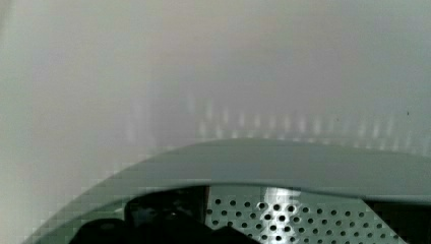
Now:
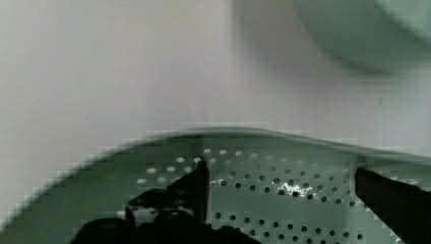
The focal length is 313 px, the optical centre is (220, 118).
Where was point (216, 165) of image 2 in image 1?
out of view
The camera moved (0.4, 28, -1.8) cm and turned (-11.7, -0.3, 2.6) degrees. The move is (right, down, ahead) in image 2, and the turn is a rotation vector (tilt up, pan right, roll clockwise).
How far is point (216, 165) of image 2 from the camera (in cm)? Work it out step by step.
In image 1: out of view, so can't triangulate
Depth ≈ 19.1 cm
